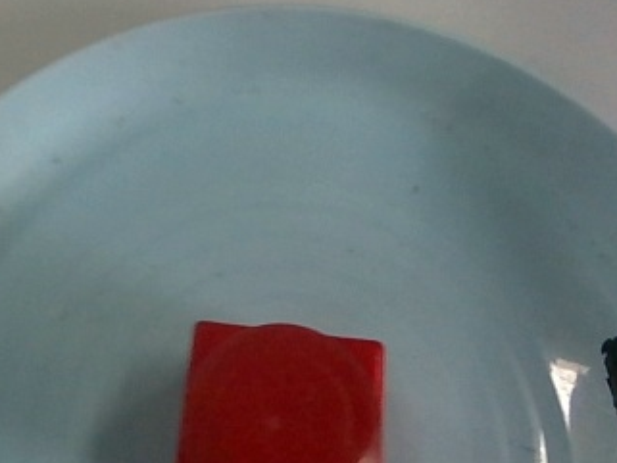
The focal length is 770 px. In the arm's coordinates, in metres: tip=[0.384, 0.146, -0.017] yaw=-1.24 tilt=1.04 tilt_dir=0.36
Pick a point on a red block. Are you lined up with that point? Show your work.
Red block: at (279, 425)
Spot straight below the gripper: (288, 362)
Gap right in the picture: about -0.001 m
Gap up in the picture: about -0.010 m
Picture right, in the arm's axes = (cos(yaw), sin(yaw)) = (cos(-1.24), sin(-1.24)) = (0.325, -0.946)
Picture up, in the arm's axes = (-sin(yaw), cos(yaw)) = (0.946, 0.325)
Move = gap right * picture right + gap up * picture up = -0.001 * (0.325, -0.946) + (-0.010) * (0.946, 0.325) = (-0.010, -0.002) m
Goal = tip + move = (0.384, 0.146) + (-0.010, -0.002) = (0.374, 0.144) m
Distance to move = sqrt((-0.010)^2 + (-0.002)^2) = 0.010 m
Lined up (within 0.02 m)? 0.010 < 0.02, so yes
